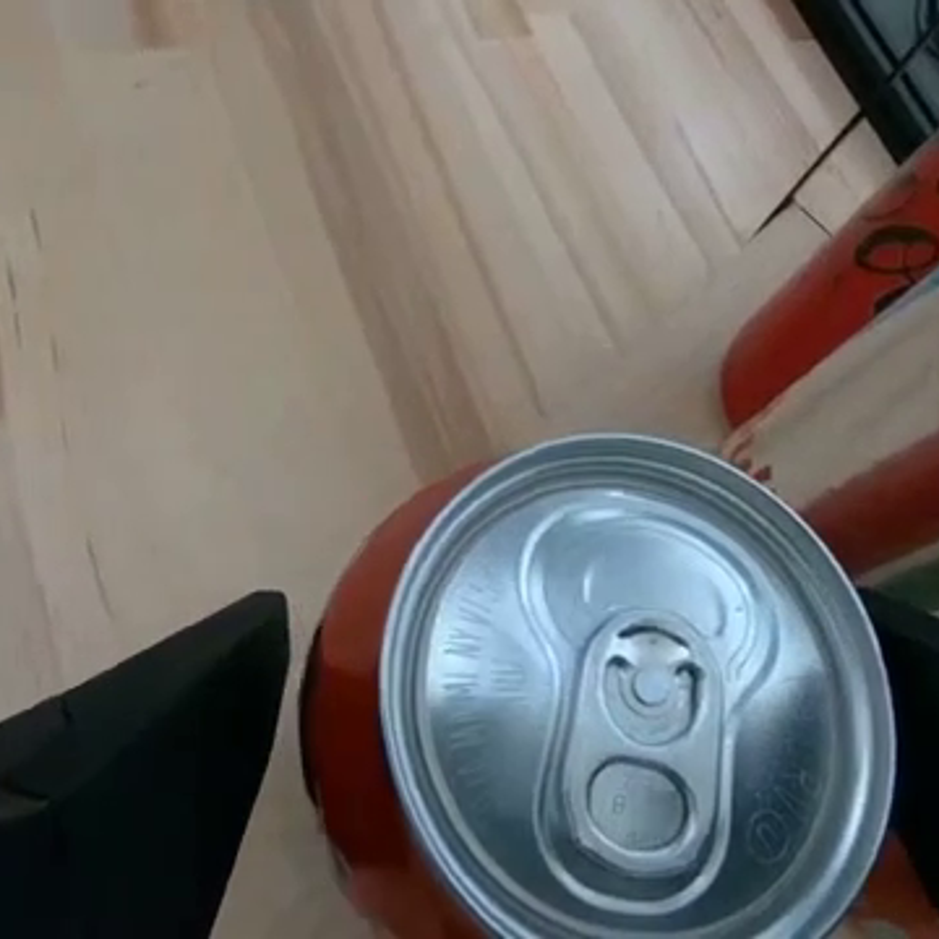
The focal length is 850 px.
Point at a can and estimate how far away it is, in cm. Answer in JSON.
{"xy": [601, 708], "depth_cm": 8.1}
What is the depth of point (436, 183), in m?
0.319
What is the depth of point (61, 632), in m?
0.223
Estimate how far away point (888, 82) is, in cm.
39.5
